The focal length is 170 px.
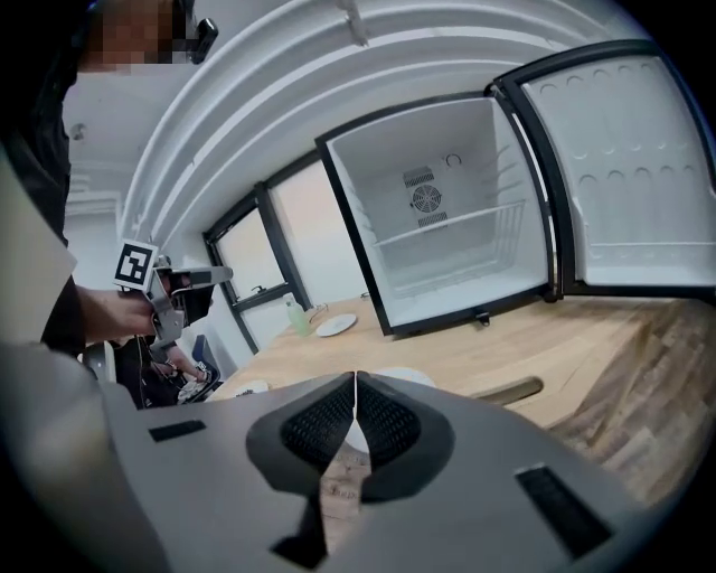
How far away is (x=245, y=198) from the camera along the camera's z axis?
46.93 inches

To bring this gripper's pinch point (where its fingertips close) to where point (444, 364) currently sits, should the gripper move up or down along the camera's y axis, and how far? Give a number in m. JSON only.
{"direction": "down", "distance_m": 0.076}

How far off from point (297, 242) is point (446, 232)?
110.9cm

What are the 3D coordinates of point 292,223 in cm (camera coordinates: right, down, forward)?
(-50.6, -52.1, 122.4)

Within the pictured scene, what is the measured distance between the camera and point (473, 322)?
0.330 meters

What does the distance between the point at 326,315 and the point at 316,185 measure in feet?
3.122

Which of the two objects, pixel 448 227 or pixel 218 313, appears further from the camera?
pixel 218 313

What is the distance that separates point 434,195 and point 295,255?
112.0 cm

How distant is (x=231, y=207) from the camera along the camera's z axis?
1.255m

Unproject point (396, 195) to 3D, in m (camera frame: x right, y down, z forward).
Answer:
(0.118, -0.284, 0.461)

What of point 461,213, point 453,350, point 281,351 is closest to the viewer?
point 453,350

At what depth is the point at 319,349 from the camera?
1.544 ft

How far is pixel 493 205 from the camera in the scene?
0.362 metres

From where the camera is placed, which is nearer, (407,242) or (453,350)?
(453,350)

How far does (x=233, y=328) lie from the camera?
1.545 m

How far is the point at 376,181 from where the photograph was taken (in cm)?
46.1

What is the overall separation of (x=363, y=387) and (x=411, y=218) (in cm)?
49.4

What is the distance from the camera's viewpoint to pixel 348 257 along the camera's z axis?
1187 mm

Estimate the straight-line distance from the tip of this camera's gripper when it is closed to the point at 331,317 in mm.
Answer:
614

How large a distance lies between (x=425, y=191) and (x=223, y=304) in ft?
6.504

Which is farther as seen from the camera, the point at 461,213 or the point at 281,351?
the point at 281,351

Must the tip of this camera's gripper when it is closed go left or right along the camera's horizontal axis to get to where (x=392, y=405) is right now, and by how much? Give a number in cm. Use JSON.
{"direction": "right", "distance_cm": 2.4}

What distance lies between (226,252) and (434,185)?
1866 millimetres

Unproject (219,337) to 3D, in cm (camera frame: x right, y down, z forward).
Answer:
(-136.7, 47.4, 137.7)

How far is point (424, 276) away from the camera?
51.5cm

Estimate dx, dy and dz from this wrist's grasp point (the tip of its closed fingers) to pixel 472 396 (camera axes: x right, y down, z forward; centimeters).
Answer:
(16.8, 9.6, 7.8)

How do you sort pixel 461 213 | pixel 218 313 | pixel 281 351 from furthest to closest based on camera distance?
1. pixel 218 313
2. pixel 281 351
3. pixel 461 213
